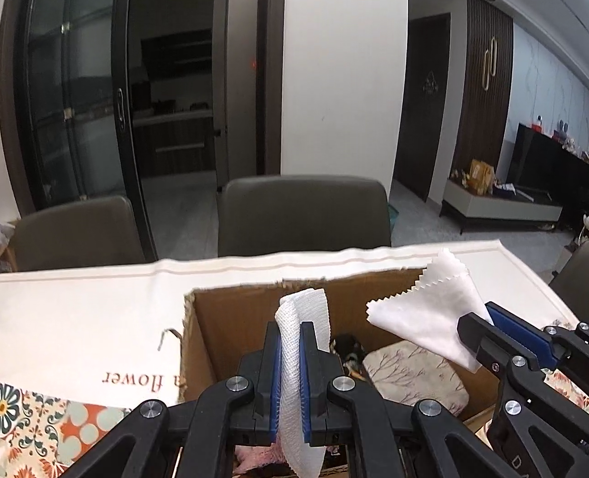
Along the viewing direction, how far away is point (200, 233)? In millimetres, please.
around 2032 mm
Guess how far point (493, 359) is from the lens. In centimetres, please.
around 9.3 cm
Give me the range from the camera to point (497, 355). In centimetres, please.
around 9.3 cm
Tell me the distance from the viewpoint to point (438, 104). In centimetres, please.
around 233.8 cm
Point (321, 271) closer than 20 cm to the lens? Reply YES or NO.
NO
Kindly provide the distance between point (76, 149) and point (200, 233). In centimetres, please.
around 113.1 cm
